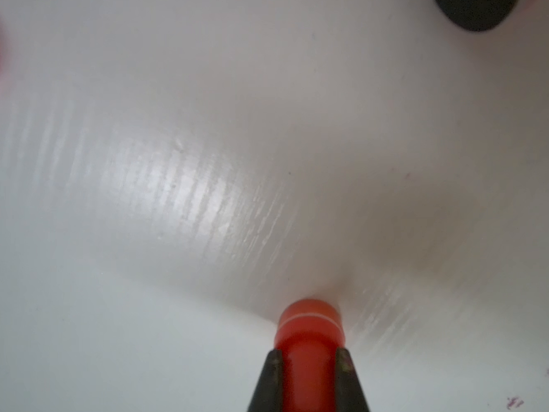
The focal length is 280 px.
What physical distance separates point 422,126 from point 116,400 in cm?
15.9

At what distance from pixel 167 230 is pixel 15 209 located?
0.047 meters

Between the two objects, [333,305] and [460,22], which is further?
[333,305]

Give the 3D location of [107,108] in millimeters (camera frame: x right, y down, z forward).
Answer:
(-48, -26, 88)

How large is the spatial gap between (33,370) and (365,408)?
13.3cm

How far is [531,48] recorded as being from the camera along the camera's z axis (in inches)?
2.94

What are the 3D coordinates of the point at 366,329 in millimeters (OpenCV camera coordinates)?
(38, 48, 110)

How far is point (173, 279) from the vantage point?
0.106 m

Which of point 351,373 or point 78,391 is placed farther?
point 78,391

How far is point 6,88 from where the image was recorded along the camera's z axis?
88 millimetres

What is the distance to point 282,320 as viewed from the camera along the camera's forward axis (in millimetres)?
104

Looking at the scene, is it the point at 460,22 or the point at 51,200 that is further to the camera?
the point at 51,200

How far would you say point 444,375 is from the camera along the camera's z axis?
0.381ft

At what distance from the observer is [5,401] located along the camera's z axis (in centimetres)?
13.0

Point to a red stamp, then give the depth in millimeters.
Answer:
(308,333), 91 millimeters

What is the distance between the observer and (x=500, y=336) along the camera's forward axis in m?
0.108

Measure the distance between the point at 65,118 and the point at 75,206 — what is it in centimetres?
2.6

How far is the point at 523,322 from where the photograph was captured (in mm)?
105
